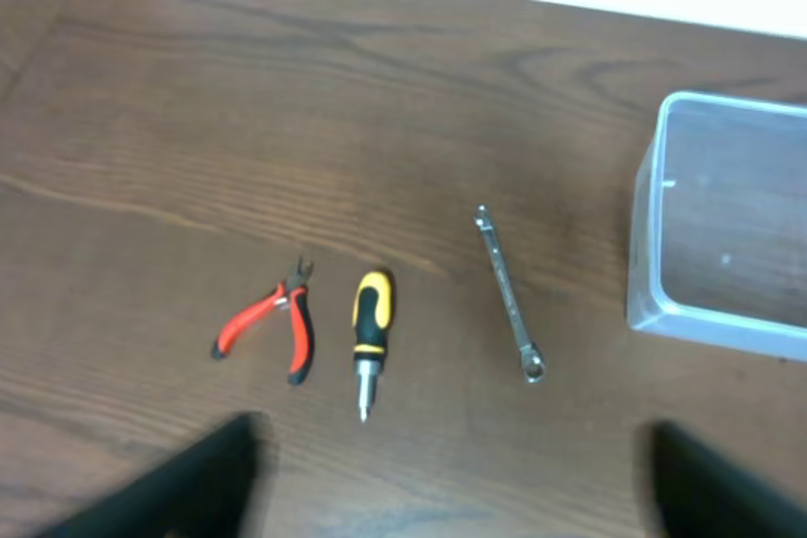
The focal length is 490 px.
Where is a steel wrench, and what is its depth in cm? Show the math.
Position in the image: (508, 293)
Edge pixels: (479, 205), (538, 380)
Span in the image = √((538 - 479)² + (380 - 205)²) = 185 px
Physical span ≈ 16.6 cm
Distance from the camera = focal length × physical span / span in the image = 490 × 16.6 / 185 = 44.0 cm
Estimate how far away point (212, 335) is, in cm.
41.7
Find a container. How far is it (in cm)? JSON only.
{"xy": [765, 323], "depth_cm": 31.7}
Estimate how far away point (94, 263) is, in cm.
44.3
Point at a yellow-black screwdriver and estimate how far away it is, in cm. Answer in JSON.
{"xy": [369, 336], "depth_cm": 39.1}
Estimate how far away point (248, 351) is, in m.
0.412
